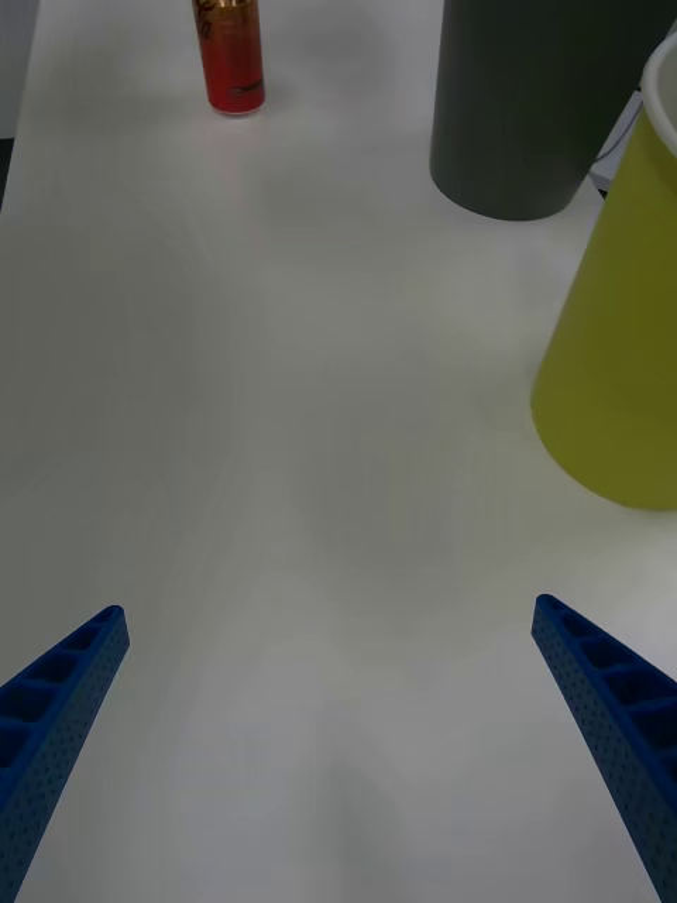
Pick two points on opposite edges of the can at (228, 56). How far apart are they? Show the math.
True size ≈ 6.2 cm
Endpoints: (202, 59), (261, 54)
Size in pixels = √((261 − 202)² + (59 − 54)²) = 59 px
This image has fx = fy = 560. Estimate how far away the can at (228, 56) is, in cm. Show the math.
Depth = focal length × true size / size in pixels = 560 × 6.2 / 59 = 58.8 cm
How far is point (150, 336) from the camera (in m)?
0.441
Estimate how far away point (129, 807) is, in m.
0.281
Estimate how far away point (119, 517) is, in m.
0.363
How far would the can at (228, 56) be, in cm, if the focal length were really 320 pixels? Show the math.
Depth = focal length × true size / size in pixels = 320 × 6.2 / 59 = 33.6 cm
